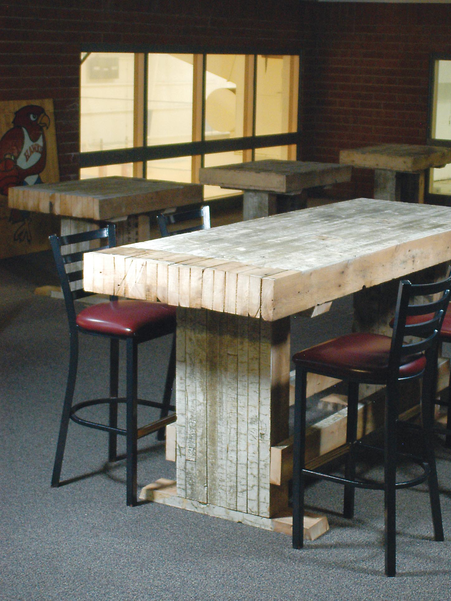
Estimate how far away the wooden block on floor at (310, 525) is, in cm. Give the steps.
Opposite edges: (272, 519), (327, 530)
Physical size ~ 19.5 cm
Size in pixels = sqrt((327 - 272)**2 + (530 - 519)**2) = 56 px
Focal length ~ 920 px
Distance = focal length * physical size / size in pixels = 920 * 19.5 / 56 = 320.4 cm
